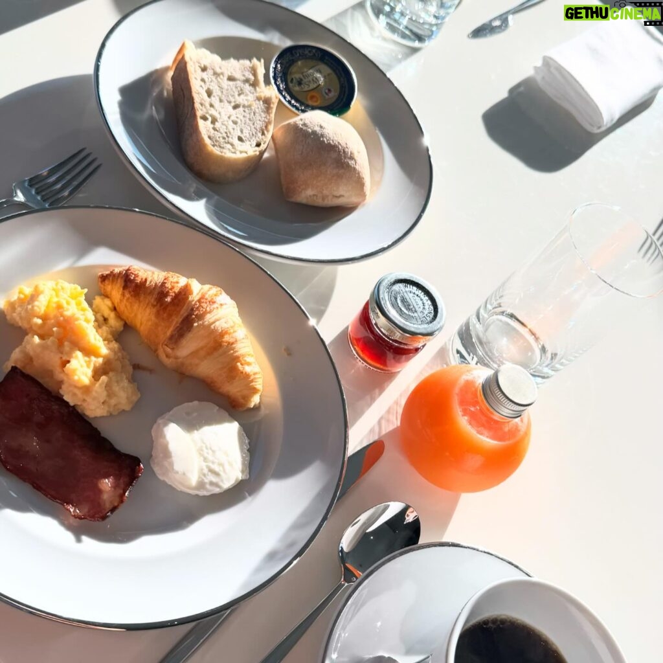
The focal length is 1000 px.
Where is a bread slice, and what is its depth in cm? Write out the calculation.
Location: (221, 112)
Edge pixels: (204, 49), (237, 180)
Size in pixels = √((237 - 204)² + (180 - 49)²) = 135 px
Physical size ≈ 9.1 cm
Distance from the camera = focal length · physical size / size in pixels = 1000 · 9.1 / 135 = 67.4 cm
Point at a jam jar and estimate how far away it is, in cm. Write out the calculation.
Location: (396, 322)
Edge pixels: (363, 362), (427, 283)
Size in pixels = √((427 - 363)² + (362 - 283)²) = 102 px
Physical size ≈ 6.3 cm
Distance from the camera = focal length · physical size / size in pixels = 1000 · 6.3 / 102 = 61.8 cm
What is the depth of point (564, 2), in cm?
97.8
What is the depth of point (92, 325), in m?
0.57
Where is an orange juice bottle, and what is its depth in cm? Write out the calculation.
Location: (468, 425)
Edge pixels: (412, 465), (533, 380)
Size in pixels = √((533 - 412)² + (465 - 380)²) = 148 px
Physical size ≈ 8.7 cm
Distance from the camera = focal length · physical size / size in pixels = 1000 · 8.7 / 148 = 58.8 cm
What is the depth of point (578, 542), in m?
0.63
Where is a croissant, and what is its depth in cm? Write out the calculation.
Location: (189, 329)
Edge pixels: (111, 270), (261, 389)
Size in pixels = √((261 - 111)² + (389 - 270)²) = 191 px
Physical size ≈ 11.1 cm
Distance from the camera = focal length · physical size / size in pixels = 1000 · 11.1 / 191 = 58.1 cm
